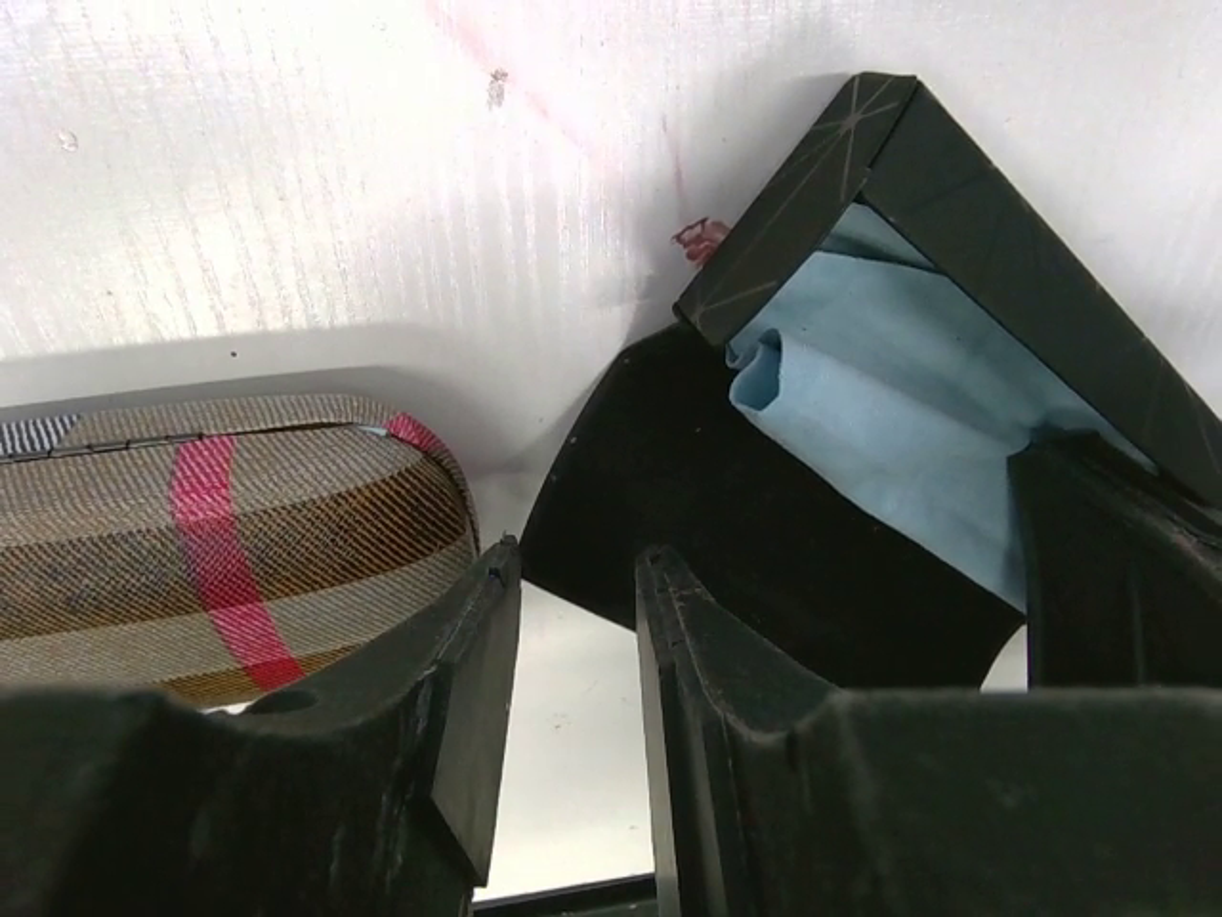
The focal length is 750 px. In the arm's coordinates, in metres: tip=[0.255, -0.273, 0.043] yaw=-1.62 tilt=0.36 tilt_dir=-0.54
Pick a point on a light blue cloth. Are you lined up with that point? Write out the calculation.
Light blue cloth: pixel (881, 373)
Going straight down, the gripper lands at: (573, 514)
Offset right in the picture ≈ 0.064 m
Offset up in the picture ≈ 0.030 m
Picture right, in the arm's axes = (cos(yaw), sin(yaw)) = (cos(-1.62), sin(-1.62)) = (-0.049, -0.999)
Picture up, in the arm's axes = (-sin(yaw), cos(yaw)) = (0.999, -0.049)
Move = offset right × picture right + offset up × picture up = 0.064 × (-0.049, -0.999) + 0.030 × (0.999, -0.049) = (0.027, -0.065) m
New position = tip + move = (0.255, -0.273) + (0.027, -0.065) = (0.282, -0.338) m
Length of the move = √(0.027² + (-0.065)²) = 0.070 m
Lined up (within 0.02 m)? 0.070 ≥ 0.02, so no
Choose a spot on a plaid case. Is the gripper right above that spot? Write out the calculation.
Plaid case: pixel (205, 549)
Going straight down, the gripper lands at: (573, 514)
Offset right in the picture ≈ -0.064 m
Offset up in the picture ≈ 0.017 m, ignoring height (the point only appears below the landing spot because of the viewpoint)
Picture right, in the arm's axes = (cos(yaw), sin(yaw)) = (cos(-1.62), sin(-1.62)) = (-0.049, -0.999)
Picture up, in the arm's axes = (-sin(yaw), cos(yaw)) = (0.999, -0.049)
Move = offset right × picture right + offset up × picture up = -0.064 × (-0.049, -0.999) + 0.017 × (0.999, -0.049) = (0.020, 0.063) m
New position = tip + move = (0.255, -0.273) + (0.020, 0.063) = (0.275, -0.210) m
Length of the move = √(0.020² + 0.063²) = 0.066 m
Lined up (within 0.02 m)? 0.066 ≥ 0.02, so no
